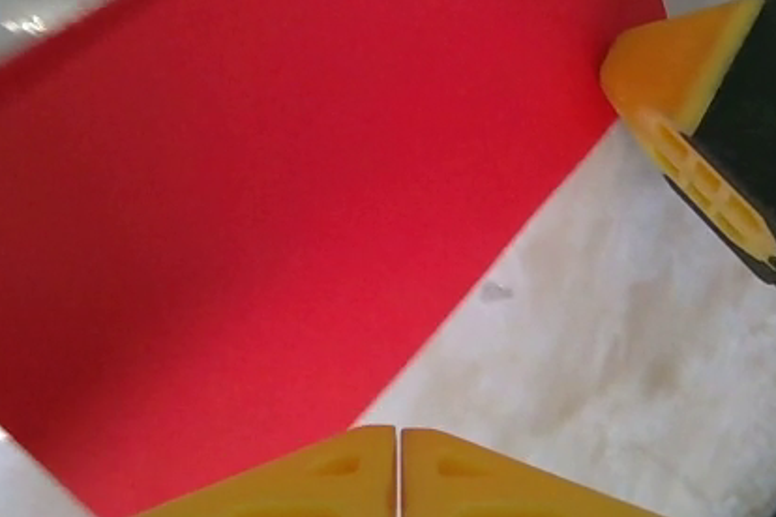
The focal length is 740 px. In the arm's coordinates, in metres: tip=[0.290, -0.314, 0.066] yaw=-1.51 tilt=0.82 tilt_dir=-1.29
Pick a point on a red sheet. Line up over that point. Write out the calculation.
Red sheet: at (175, 235)
Where the gripper would land: (189, 331)
Error right in the picture ≈ -0.001 m
Error up in the picture ≈ 0.018 m
Picture right, in the arm's axes = (cos(yaw), sin(yaw)) = (cos(-1.51), sin(-1.51)) = (0.061, -0.998)
Picture up, in the arm's axes = (-sin(yaw), cos(yaw)) = (0.998, 0.061)
Move = error right * picture right + error up * picture up = -0.001 * (0.061, -0.998) + 0.018 * (0.998, 0.061) = (0.018, 0.002) m
New position = tip + move = (0.290, -0.314) + (0.018, 0.002) = (0.308, -0.312) m
Length of the move = sqrt(0.018^2 + 0.002^2) = 0.018 m
Lined up before the move (within 0.02 m)? 0.018 < 0.02, so yes
